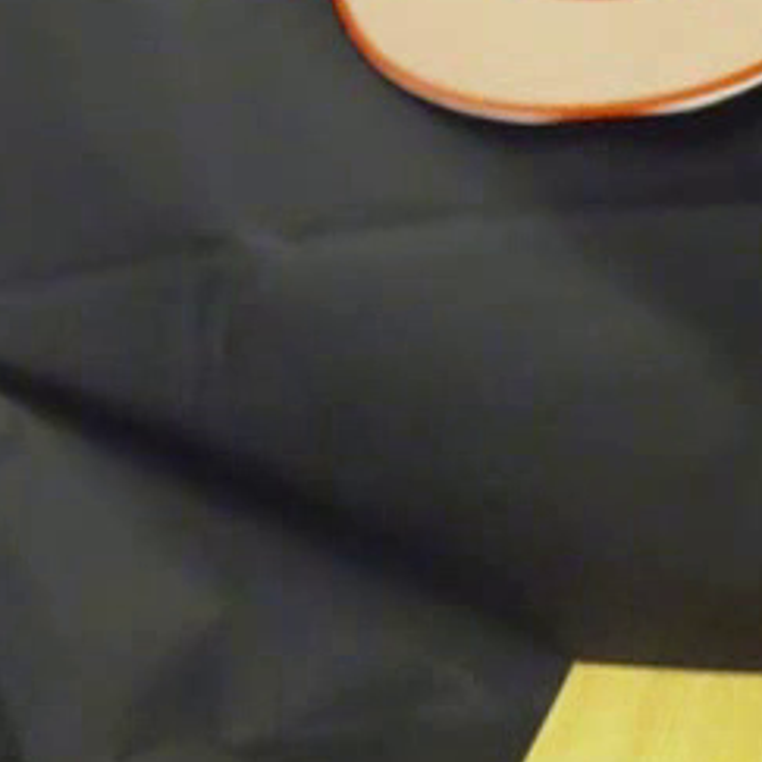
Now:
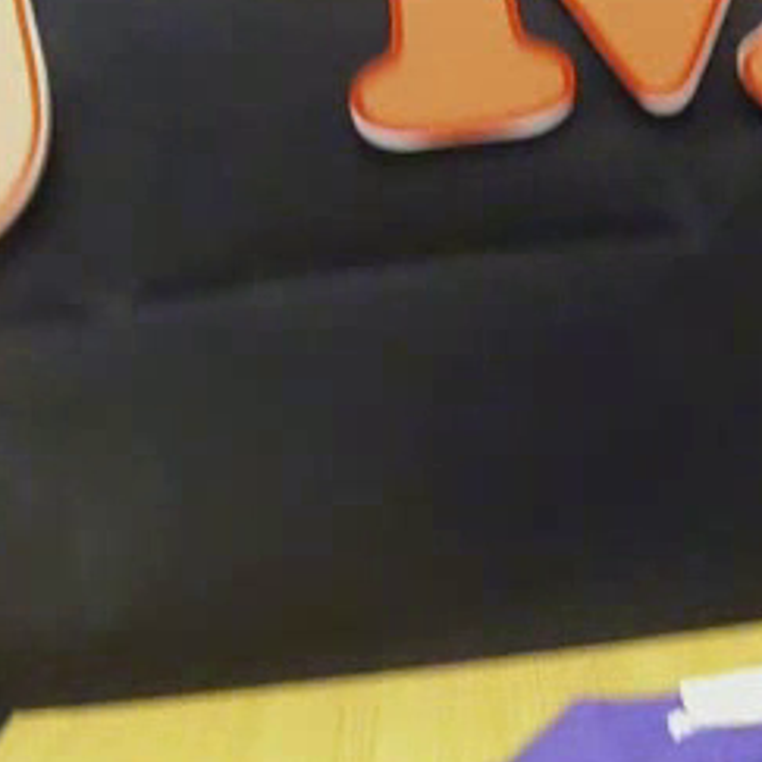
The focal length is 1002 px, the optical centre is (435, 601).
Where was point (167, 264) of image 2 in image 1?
out of view
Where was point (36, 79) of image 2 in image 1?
out of view
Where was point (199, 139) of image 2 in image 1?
out of view
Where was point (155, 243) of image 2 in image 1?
out of view
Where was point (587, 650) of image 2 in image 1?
out of view
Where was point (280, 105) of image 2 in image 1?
out of view
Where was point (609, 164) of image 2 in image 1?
out of view
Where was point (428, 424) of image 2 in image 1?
out of view
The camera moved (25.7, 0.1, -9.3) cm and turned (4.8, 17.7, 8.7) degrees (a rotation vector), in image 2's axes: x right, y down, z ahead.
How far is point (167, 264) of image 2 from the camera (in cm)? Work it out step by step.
Match in image 1: out of view, so can't triangulate
Depth by eye: about 55.3 cm
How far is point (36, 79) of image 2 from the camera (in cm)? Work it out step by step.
Match in image 1: out of view, so can't triangulate
Depth by eye: about 48.8 cm
